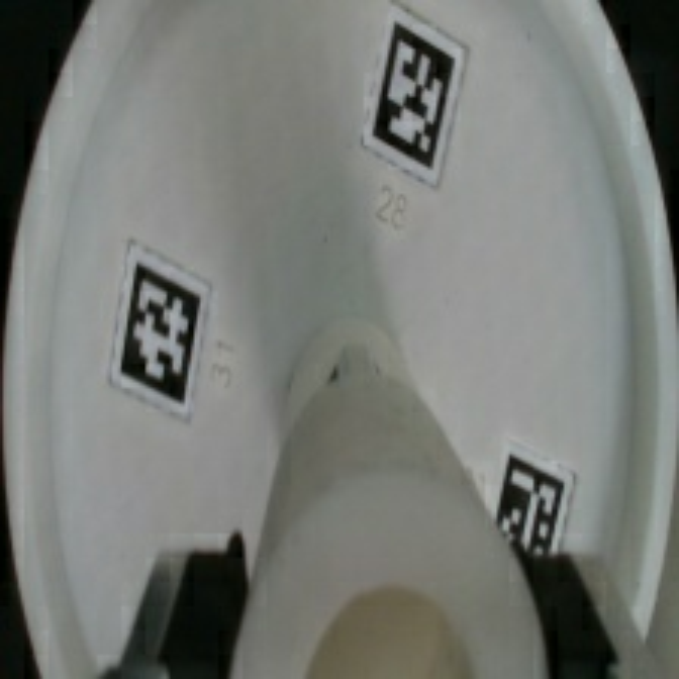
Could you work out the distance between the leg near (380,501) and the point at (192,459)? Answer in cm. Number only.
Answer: 10.1
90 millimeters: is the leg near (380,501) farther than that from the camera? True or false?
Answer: false
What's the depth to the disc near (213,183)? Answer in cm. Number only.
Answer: 14.3
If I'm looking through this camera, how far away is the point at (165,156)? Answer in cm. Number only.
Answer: 14.2
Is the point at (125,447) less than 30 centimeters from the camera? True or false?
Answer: true
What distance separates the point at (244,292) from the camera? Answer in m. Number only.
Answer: 0.147
